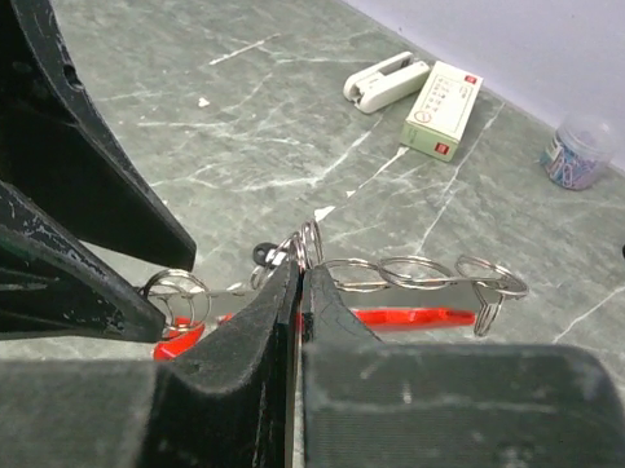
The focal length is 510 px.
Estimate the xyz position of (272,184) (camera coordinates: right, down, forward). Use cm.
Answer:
(-3.6, -4.5, 46.1)

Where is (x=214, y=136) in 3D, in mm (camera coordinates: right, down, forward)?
(-94, -94, 487)

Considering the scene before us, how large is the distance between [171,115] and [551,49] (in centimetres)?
41.4

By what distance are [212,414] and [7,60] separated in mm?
161

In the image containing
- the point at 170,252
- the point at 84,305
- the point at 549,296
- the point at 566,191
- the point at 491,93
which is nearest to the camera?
the point at 84,305

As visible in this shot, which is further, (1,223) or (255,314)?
(1,223)

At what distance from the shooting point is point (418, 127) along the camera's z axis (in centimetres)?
48.8

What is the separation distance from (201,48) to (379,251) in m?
0.319

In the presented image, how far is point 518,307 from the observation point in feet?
1.367

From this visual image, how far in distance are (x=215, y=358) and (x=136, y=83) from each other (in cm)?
49.8

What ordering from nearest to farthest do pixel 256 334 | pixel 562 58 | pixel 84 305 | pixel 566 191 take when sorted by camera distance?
pixel 256 334 → pixel 84 305 → pixel 566 191 → pixel 562 58

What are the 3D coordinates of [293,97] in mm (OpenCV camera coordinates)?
(-20, -145, 536)

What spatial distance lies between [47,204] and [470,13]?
54.1cm

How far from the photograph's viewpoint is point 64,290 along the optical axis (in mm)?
159

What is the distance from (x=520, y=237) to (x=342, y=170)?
176 mm

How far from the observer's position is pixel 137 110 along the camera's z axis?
49.4cm

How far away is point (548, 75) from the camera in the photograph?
56.1 centimetres

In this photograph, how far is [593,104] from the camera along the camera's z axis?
544mm

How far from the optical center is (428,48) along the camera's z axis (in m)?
0.635

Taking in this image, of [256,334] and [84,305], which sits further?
[84,305]

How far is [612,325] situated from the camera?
0.418 meters

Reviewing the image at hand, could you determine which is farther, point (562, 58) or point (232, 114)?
point (562, 58)

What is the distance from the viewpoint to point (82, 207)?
19.5cm
